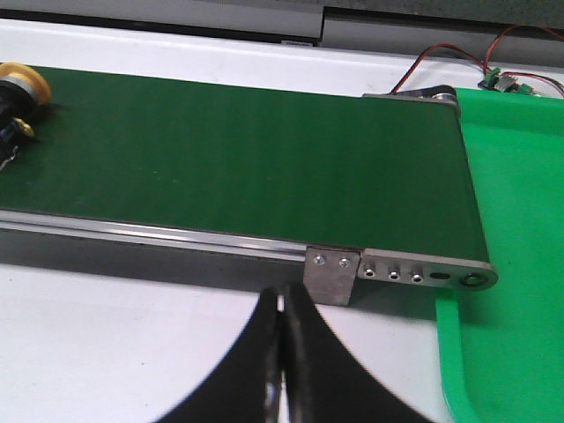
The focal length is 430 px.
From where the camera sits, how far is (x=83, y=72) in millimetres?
368

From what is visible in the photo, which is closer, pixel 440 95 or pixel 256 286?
pixel 256 286

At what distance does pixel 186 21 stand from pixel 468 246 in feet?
1.414

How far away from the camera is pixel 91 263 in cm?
33.4

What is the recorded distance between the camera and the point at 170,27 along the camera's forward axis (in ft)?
1.778

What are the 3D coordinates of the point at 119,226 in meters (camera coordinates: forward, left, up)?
(0.274, 0.101, -0.016)

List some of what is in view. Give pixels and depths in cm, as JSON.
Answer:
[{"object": "small board", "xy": [493, 74], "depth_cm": 47.8}, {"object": "bracket", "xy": [332, 274], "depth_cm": 28.2}, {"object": "green tray", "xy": [519, 219], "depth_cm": 36.4}, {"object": "button", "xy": [18, 97], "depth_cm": 31.1}]

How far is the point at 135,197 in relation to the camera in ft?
0.936

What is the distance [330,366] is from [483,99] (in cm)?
41.5

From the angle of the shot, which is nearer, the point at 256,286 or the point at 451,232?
the point at 451,232

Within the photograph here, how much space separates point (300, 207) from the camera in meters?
0.283

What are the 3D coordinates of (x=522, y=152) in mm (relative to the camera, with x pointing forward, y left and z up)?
(416, -231, 46)

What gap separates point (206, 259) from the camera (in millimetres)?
339

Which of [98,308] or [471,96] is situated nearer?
[98,308]

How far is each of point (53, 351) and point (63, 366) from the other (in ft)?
0.045

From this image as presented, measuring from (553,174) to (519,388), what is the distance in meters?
0.209

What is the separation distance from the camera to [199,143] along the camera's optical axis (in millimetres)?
319

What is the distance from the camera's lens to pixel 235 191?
0.954ft
